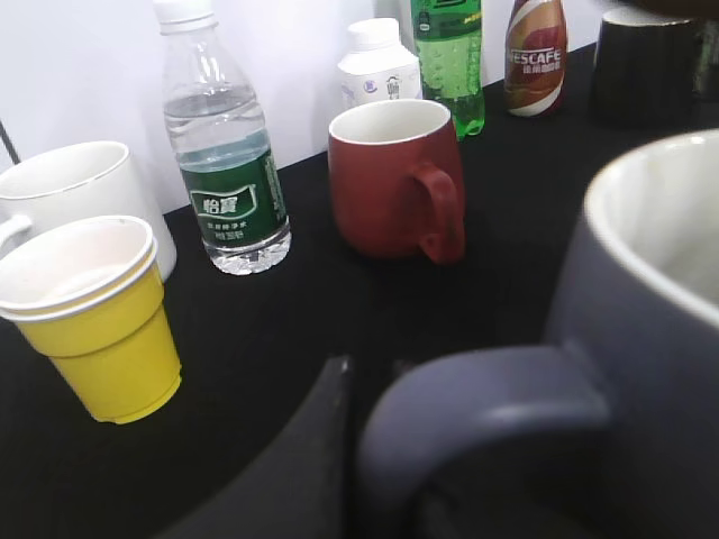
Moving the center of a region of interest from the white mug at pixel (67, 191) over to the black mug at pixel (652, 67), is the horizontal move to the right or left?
Right.

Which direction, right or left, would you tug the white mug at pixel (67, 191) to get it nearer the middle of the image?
Right.

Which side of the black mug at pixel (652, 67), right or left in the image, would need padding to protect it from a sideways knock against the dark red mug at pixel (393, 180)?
Left.

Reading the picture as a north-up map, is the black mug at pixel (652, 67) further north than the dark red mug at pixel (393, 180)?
Yes.

